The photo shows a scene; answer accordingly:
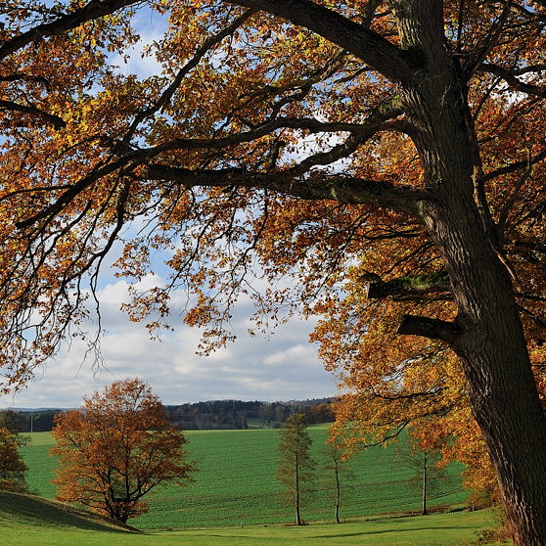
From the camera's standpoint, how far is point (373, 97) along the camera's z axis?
42.8 feet

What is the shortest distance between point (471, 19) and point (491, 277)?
242 inches

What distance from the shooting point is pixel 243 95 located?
32.7 ft

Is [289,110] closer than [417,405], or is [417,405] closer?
[289,110]

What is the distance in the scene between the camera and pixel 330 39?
787cm

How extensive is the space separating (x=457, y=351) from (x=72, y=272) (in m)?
5.97

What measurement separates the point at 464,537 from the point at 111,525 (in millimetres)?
24785

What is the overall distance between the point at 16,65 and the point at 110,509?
4388cm

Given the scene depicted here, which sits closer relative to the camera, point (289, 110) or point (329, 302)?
point (289, 110)

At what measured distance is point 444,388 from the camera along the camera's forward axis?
19.9 m

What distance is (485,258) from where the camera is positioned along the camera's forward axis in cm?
761

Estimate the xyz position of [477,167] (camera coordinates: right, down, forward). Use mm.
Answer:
(2762, -1433, 8557)

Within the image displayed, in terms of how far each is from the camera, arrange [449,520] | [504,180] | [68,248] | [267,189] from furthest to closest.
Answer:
1. [449,520]
2. [504,180]
3. [68,248]
4. [267,189]

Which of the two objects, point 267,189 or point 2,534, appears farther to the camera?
point 2,534

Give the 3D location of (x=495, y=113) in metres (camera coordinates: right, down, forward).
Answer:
(4.82, -3.46, 13.70)

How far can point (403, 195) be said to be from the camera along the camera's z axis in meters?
7.93

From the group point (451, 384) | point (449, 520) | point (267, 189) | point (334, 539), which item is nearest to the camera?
point (267, 189)

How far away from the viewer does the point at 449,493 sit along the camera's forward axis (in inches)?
2563

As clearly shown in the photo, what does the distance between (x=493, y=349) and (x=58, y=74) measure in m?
8.08

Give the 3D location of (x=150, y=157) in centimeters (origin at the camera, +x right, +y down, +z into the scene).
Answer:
(-154, -145, 761)

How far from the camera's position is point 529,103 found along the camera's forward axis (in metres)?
12.2

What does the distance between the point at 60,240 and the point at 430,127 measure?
6316 millimetres

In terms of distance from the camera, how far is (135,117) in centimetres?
858
